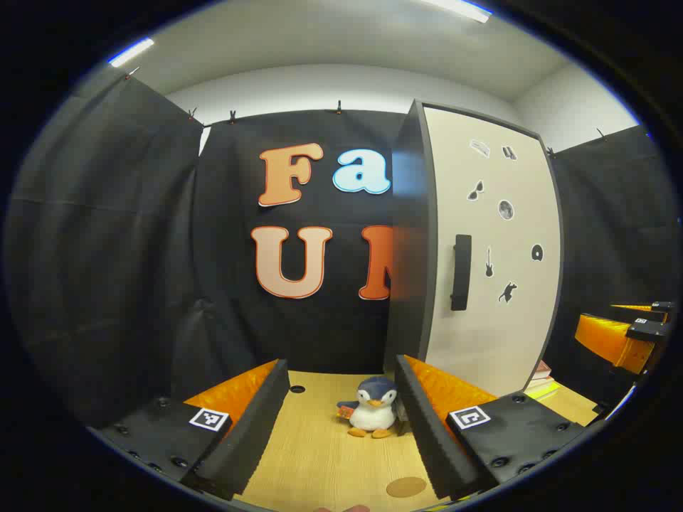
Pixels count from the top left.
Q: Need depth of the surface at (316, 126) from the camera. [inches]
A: 37.0 inches.
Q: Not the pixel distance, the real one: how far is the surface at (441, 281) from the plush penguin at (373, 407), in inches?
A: 16.2 inches.
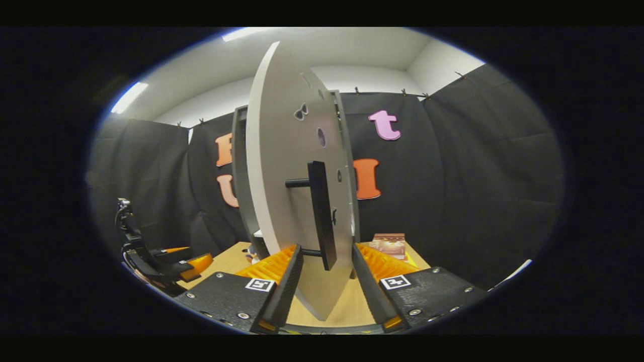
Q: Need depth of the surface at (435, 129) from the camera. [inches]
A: 30.2 inches.
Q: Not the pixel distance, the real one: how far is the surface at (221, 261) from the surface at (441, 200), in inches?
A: 64.7 inches.
